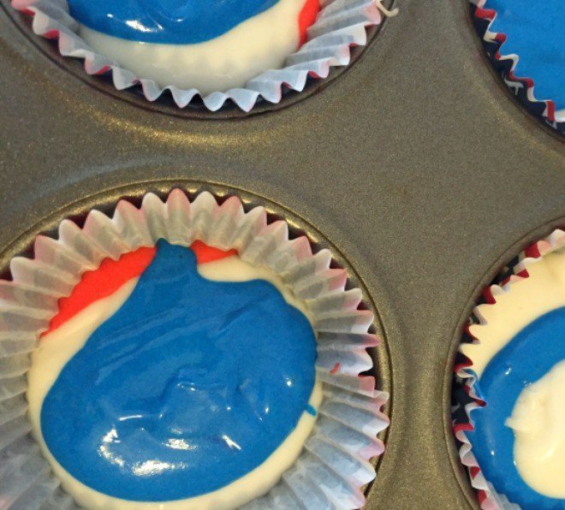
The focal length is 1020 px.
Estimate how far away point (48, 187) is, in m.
0.17
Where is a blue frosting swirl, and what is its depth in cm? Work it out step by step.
Pixel: (181, 384)
Opposite edges: (58, 461), (300, 312)
Apparent span = √((300 − 58)² + (461 − 312)²) = 284 px
True span ≈ 4.9 cm
Depth = focal length × true span ÷ apparent span = 1020 × 4.9 ÷ 284 = 17.6 cm
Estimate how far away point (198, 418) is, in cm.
17.7
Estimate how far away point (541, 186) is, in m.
0.18
